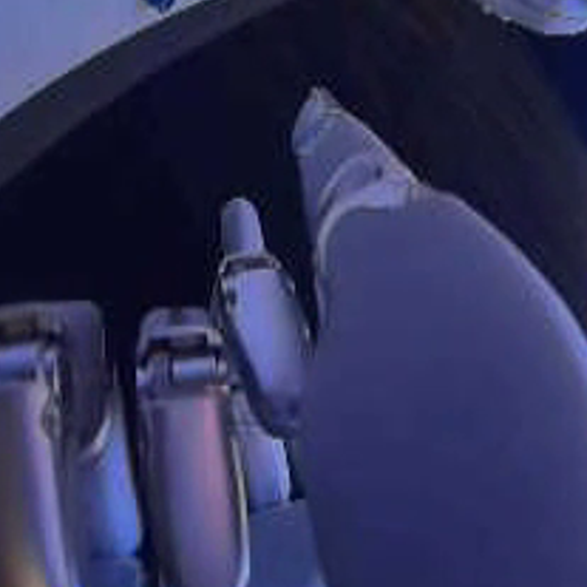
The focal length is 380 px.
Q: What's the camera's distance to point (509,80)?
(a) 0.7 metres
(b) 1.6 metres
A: (b) 1.6 metres
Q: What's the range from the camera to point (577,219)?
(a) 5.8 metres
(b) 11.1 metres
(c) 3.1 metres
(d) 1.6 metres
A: (d) 1.6 metres
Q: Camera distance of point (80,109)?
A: 0.3 metres
